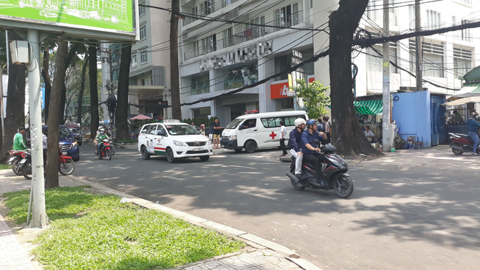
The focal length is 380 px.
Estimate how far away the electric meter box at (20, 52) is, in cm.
576.6
